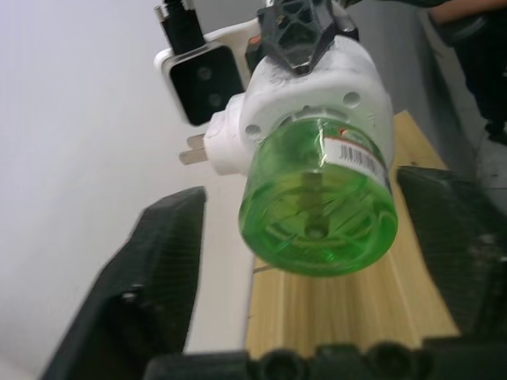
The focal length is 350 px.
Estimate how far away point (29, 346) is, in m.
0.221
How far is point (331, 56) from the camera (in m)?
0.113
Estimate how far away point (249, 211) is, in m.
0.092
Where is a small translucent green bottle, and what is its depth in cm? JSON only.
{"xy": [318, 216], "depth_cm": 9.4}
